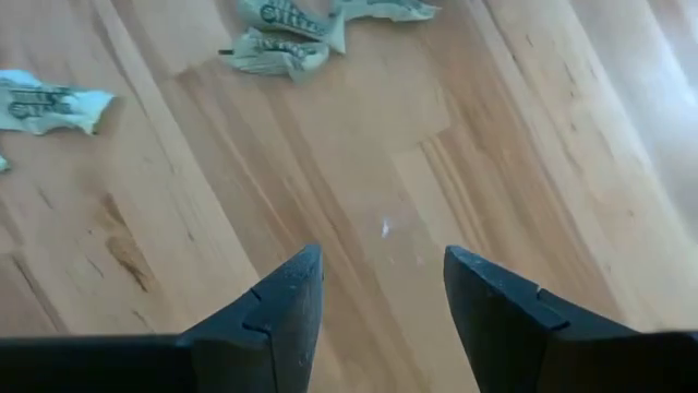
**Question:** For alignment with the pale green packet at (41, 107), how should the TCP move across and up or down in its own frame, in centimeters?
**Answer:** Go 16.1 cm to the left and 3.7 cm up.

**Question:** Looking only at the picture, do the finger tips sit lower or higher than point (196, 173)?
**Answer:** The finger tips are lower in the picture.

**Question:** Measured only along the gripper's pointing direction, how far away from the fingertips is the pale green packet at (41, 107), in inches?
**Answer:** Roughly 3.0 in.

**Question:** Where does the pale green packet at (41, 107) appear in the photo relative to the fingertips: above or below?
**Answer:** The pale green packet at (41, 107) appears above the fingertips in the photo.

